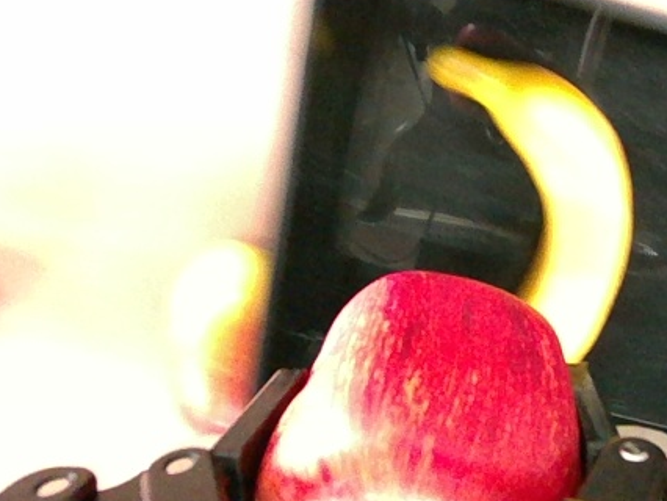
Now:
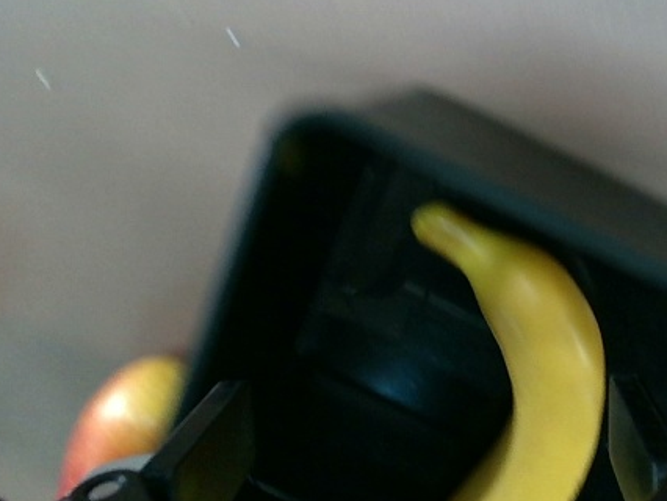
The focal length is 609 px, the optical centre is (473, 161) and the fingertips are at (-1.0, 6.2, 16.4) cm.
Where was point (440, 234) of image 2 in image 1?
[459, 73]
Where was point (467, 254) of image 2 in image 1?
[486, 85]
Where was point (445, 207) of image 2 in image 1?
[453, 50]
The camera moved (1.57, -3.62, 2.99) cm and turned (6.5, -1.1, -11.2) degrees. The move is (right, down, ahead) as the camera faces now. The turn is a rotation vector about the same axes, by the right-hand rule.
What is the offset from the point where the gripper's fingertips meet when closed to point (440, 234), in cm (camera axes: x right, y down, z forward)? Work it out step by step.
Match in image 1: (459, 73)
Lens distortion: small
Without the rotation = (459, 73) rotated by (-6.5, 1.1, 11.2) degrees = (481, 142)
Parallax in y = 142 − 234 = -92 px
Pixels from centre = 142 − 161 = -19 px
Depth = (focal length × move down − pixels from centre × move ahead) ÷ parallax = (609 × (-3.62) − (-19) × 2.99) ÷ (-92) = (-2204.58 − (-56.81)) ÷ (-92) = -2147.77 ÷ (-92) = 23.3 cm
Right of the camera = (x − centre x) × depth ÷ focal length = (440 − 473) × 23.3 ÷ 609 = -1.3 cm
Down from the camera = (y − centre y) × depth ÷ focal length = (234 − 161) × 23.3 ÷ 609 = 2.8 cm
Offset = (right, down, depth) − fingertips = (-1.3, 2.8, 23.3) − (-1.0, 6.2, 16.4) = (-0.3, -3.4, 6.9) cm
If I closed now, would that point be between the fingertips? no
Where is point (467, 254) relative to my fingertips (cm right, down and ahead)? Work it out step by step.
Match in image 1: (486, 85)
Lens distortion: small
Without the rotation = (486, 85) rotated by (-6.5, 1.1, 11.2) degrees = (505, 159)
Parallax in y = 159 − 254 = -95 px
Pixels from centre = 159 − 161 = -2 px
Depth = (focal length × move down − pixels from centre × move ahead) ÷ parallax = (609 × (-3.62) − (-2) × 2.99) ÷ (-95) = (-2204.58 − (-5.98)) ÷ (-95) = -2198.6 ÷ (-95) = 23.1 cm
Right of the camera = (x − centre x) × depth ÷ focal length = (467 − 473) × 23.1 ÷ 609 = -0.2 cm
Down from the camera = (y − centre y) × depth ÷ focal length = (254 − 161) × 23.1 ÷ 609 = 3.5 cm
Offset = (right, down, depth) − fingertips = (-0.2, 3.5, 23.1) − (-1.0, 6.2, 16.4) = (0.8, -2.7, 6.7) cm
If I closed now, would that point be between the fingertips? no
